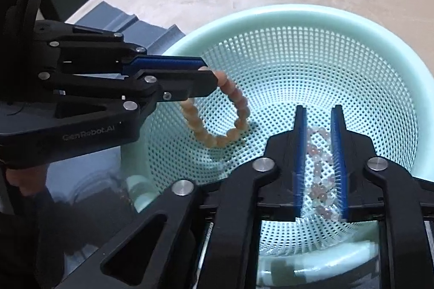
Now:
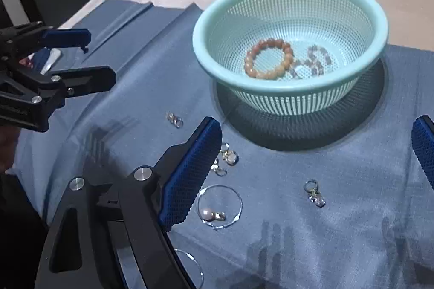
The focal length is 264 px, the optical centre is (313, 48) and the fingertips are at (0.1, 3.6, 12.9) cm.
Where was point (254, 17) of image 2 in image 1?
[247, 56]
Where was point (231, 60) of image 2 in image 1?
[212, 116]
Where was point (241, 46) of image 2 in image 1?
[225, 97]
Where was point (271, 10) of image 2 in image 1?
[269, 50]
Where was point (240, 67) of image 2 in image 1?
[222, 129]
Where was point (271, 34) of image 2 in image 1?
[268, 83]
